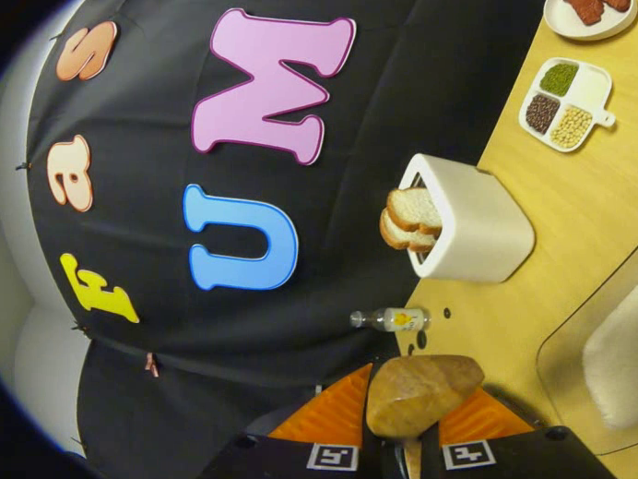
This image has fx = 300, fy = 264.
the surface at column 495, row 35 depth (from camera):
0.413 m
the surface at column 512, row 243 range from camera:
0.337 m
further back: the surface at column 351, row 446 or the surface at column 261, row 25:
The surface at column 261, row 25
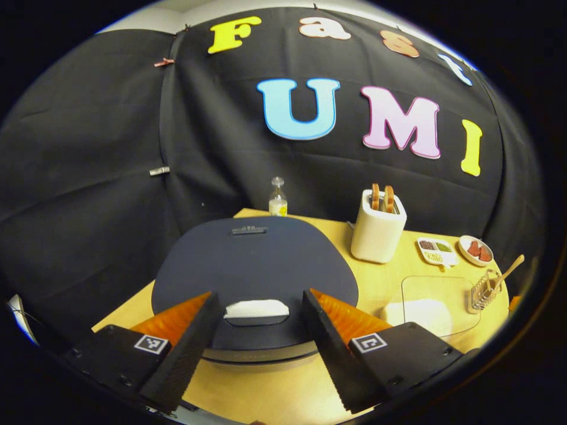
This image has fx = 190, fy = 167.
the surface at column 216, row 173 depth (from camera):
0.829 m
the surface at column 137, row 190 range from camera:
0.666 m
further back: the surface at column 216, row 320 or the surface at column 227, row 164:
The surface at column 227, row 164
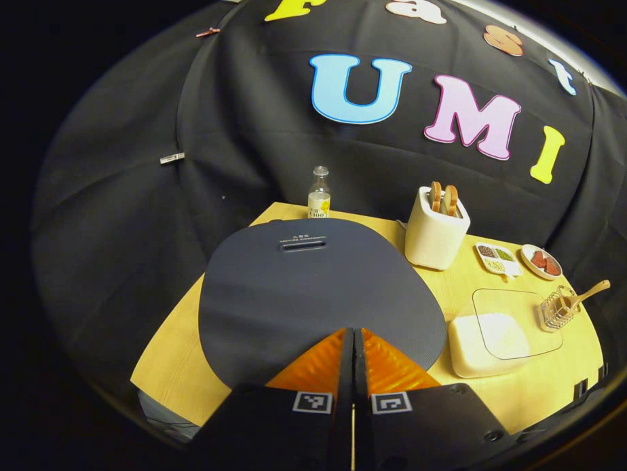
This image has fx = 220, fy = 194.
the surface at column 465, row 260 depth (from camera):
0.515 m
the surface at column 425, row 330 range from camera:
0.139 m
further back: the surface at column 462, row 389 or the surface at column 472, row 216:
The surface at column 472, row 216
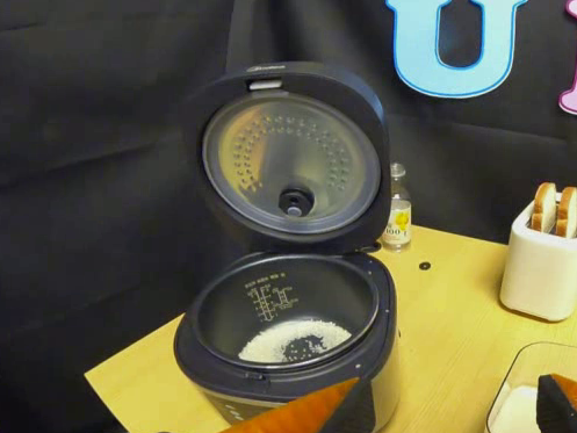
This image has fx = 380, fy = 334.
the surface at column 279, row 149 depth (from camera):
0.413 m
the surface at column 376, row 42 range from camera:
0.812 m
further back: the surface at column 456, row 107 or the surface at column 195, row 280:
The surface at column 195, row 280
